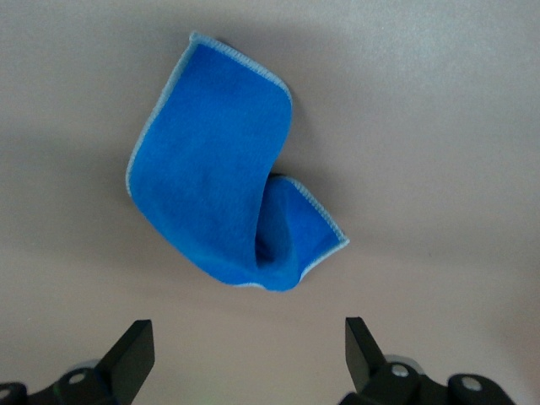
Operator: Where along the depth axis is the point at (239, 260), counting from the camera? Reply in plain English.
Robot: About 0.208 m.
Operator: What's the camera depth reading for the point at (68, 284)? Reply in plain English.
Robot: The point at (68, 284) sits about 0.350 m away.
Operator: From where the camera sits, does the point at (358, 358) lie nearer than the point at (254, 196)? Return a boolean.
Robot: true
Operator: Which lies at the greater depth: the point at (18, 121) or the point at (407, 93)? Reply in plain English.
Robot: The point at (18, 121) is farther.
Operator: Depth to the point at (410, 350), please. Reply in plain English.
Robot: Its depth is about 0.332 m.
